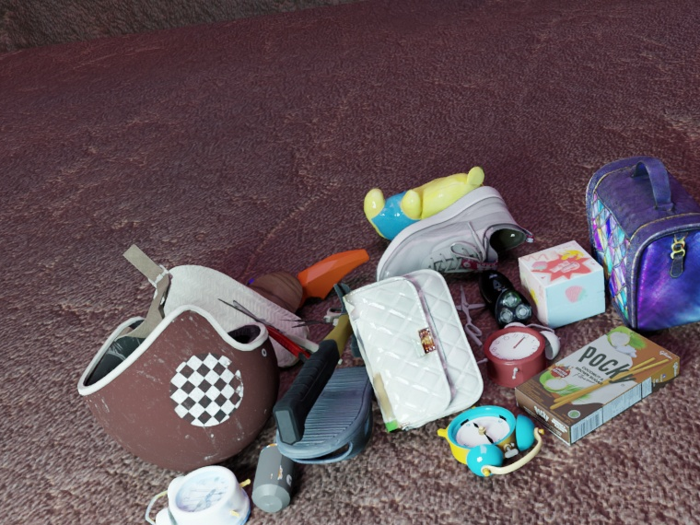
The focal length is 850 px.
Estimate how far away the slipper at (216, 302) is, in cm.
127.6
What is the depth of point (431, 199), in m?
1.404
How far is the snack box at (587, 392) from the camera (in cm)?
107.7
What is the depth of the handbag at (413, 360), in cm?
108.0
